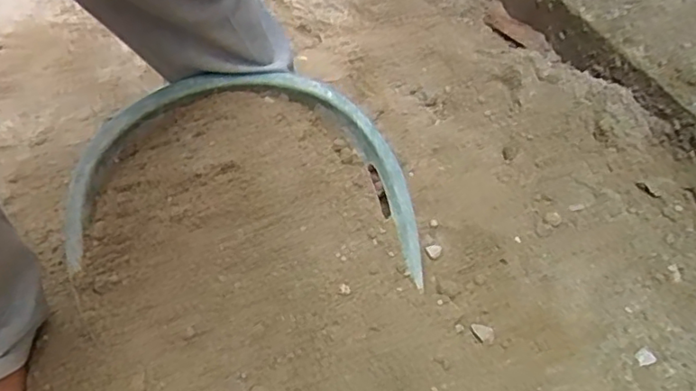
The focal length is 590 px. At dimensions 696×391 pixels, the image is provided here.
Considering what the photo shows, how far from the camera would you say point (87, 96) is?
96.9 cm

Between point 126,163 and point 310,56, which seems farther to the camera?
point 310,56

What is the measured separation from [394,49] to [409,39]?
0.038 meters

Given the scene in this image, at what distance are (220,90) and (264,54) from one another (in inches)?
2.97

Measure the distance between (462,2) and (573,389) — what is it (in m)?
0.740

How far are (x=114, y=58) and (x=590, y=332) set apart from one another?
0.866m

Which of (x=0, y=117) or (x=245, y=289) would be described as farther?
(x=0, y=117)

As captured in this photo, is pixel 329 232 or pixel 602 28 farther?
pixel 602 28

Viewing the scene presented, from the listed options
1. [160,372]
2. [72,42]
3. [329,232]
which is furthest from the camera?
[72,42]

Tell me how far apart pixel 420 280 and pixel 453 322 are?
0.225 ft

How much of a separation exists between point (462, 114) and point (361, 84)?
0.596 ft

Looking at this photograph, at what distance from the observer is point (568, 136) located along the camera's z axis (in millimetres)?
934

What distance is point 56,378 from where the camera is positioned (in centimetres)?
68.1

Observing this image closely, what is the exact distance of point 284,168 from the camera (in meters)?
0.753

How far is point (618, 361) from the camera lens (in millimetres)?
733

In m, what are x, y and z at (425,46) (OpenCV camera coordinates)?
(0.144, -0.276, 1.099)

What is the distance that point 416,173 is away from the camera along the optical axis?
0.925 meters

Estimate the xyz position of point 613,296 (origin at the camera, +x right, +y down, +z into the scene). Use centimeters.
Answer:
(35.6, 13.6, 79.7)

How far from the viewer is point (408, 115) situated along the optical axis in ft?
3.262

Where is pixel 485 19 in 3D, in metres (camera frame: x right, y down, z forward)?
(0.254, -0.325, 1.098)

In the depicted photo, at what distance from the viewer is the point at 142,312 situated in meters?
0.694

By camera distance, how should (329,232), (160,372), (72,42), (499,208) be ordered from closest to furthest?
(160,372), (329,232), (499,208), (72,42)

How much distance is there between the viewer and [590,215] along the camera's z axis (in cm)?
87.0
